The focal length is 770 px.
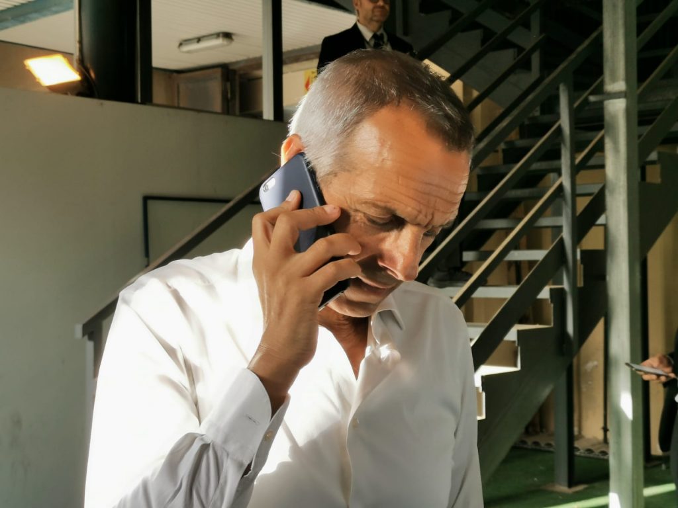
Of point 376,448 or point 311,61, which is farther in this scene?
point 311,61

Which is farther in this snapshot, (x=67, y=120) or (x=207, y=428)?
(x=67, y=120)

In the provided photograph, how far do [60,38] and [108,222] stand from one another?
4579mm

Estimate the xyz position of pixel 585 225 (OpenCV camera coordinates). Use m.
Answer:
(1.30, -0.15, 4.03)

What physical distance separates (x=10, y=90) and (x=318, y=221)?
3.86m

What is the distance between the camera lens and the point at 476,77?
19.1 feet

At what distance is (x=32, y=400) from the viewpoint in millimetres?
4441

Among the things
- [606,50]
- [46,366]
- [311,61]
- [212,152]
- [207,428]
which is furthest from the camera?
[311,61]

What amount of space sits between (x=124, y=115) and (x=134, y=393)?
408cm

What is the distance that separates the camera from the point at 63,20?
7754 millimetres

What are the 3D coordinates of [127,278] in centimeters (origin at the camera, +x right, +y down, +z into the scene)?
(-135, 15, 488)

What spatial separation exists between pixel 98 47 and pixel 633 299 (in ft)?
11.5

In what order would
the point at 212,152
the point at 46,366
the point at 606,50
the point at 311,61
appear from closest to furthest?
1. the point at 606,50
2. the point at 46,366
3. the point at 212,152
4. the point at 311,61

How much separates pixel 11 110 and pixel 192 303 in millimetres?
3660

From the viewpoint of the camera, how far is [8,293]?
433 centimetres

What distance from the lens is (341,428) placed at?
1218 mm

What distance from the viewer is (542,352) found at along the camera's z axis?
3.77m

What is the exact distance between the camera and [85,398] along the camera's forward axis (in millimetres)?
4715

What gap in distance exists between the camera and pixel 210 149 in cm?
526

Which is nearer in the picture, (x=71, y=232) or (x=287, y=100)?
(x=71, y=232)

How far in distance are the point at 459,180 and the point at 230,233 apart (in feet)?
14.1

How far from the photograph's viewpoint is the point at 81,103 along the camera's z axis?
4.62 m

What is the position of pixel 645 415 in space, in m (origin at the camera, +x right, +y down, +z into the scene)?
(2.33, 1.22, 5.81)
